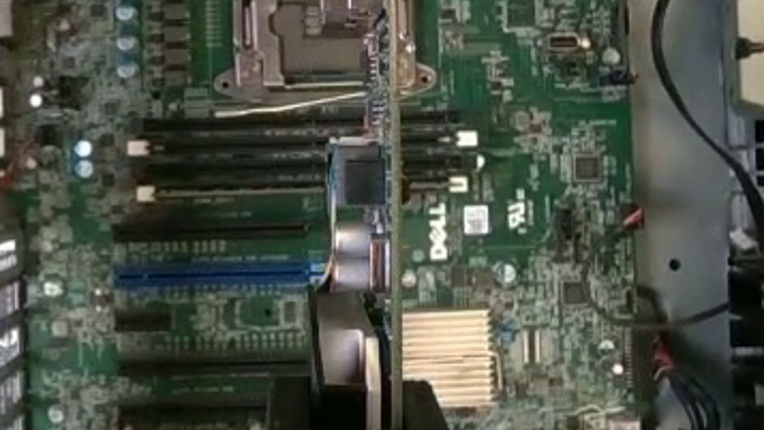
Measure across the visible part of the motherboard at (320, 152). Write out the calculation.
Actual size ~ 28.0 cm
Edges: (20, 161), (628, 144)
Size in pixels = sqrt((628 - 20)**2 + (161 - 144)**2) = 608 px
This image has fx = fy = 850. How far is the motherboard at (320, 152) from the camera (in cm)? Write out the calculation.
Distance from the camera = focal length * actual size / size in pixels = 850 * 28.0 / 608 = 39.1 cm
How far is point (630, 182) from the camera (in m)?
0.39
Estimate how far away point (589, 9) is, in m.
0.40
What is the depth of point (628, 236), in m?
0.39
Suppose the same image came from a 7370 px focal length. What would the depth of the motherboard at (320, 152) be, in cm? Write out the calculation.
Distance from the camera = focal length * actual size / size in pixels = 7370 * 28.0 / 608 = 339.4 cm
